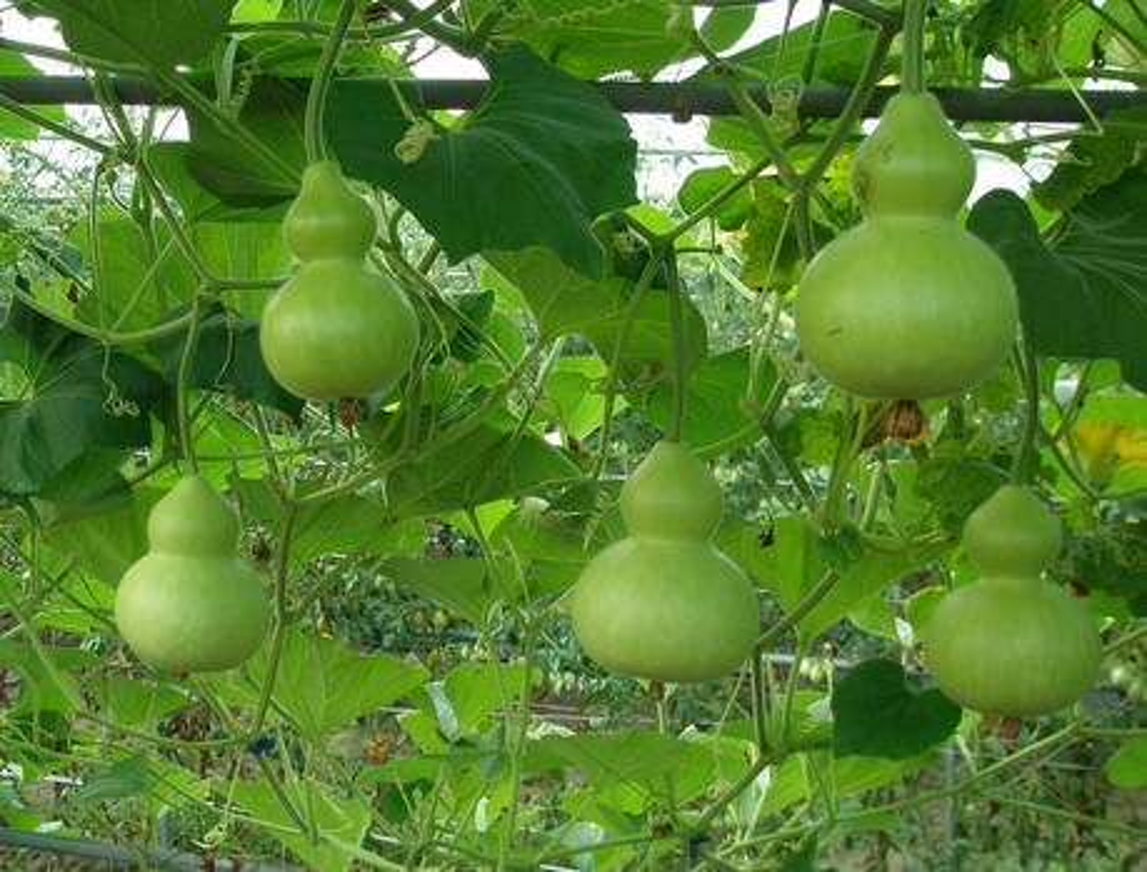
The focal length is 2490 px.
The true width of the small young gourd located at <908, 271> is 0.3 feet.
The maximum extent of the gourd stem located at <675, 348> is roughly 0.4 feet.
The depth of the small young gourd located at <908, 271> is 4.1 feet.
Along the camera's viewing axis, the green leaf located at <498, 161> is 4.9 feet out.
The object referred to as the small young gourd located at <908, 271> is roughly 0.5 feet long.
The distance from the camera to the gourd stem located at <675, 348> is 5.3 feet.
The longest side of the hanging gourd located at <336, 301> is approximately 0.4 feet.
